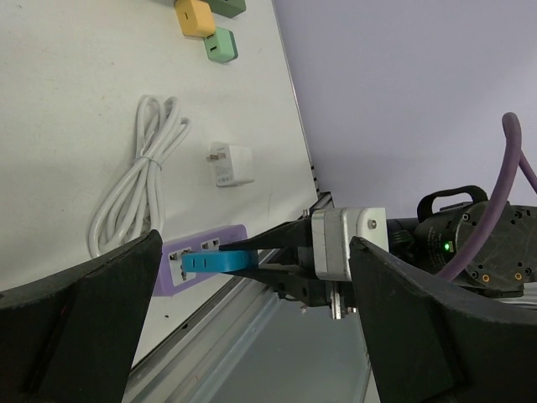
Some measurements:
<question>The white charger is how far from the camera, in inches?</question>
<answer>17.2 inches</answer>
<question>I need to line up with the purple power strip. How far sideways, in inches?</question>
<answer>Left 3.5 inches</answer>
<question>Is the blue two-prong plug at (210, 260) less than 10 inches away from the gripper tips or not? Answer yes or no.</question>
<answer>Yes</answer>
<question>How much do the fingers need to go left or right to get in line with the white charger, in inches?</question>
<answer>Left 1.7 inches</answer>
<question>how far ahead along the gripper direction is the purple power strip
Answer in inches.</question>
<answer>2.4 inches</answer>
